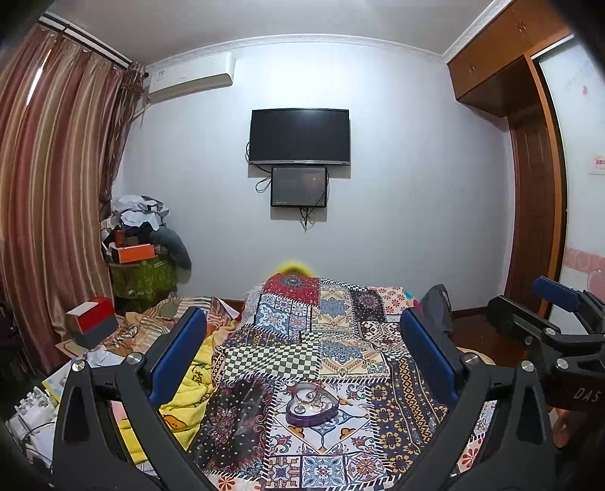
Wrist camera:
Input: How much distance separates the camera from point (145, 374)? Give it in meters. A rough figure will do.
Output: Around 0.06 meters.
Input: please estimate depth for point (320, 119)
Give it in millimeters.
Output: It's about 1530 millimeters away.
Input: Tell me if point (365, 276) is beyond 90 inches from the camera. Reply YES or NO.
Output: NO
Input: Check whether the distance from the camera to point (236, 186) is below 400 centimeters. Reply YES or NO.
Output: YES
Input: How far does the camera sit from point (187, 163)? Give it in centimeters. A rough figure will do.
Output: It's 166 centimeters away.
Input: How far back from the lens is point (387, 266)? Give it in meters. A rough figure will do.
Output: Around 1.74 meters.
